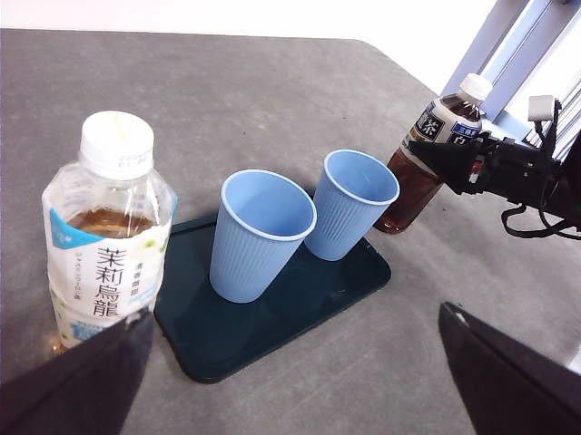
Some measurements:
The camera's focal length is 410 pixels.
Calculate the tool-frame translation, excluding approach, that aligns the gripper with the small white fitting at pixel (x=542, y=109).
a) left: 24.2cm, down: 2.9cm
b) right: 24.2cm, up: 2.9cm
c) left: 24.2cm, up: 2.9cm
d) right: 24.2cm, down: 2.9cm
b

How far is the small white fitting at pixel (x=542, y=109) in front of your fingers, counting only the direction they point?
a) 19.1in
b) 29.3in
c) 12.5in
c

